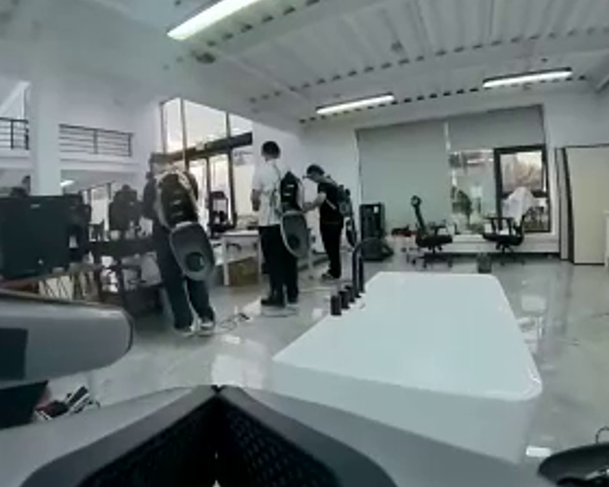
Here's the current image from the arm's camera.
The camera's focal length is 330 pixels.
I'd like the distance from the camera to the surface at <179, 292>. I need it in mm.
2516 mm
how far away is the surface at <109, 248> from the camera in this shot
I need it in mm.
2638 mm
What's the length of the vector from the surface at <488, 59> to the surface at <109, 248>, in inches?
189.4 in
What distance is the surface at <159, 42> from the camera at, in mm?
2844 mm
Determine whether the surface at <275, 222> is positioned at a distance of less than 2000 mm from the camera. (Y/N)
N
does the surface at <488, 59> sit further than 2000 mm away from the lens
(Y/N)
Y
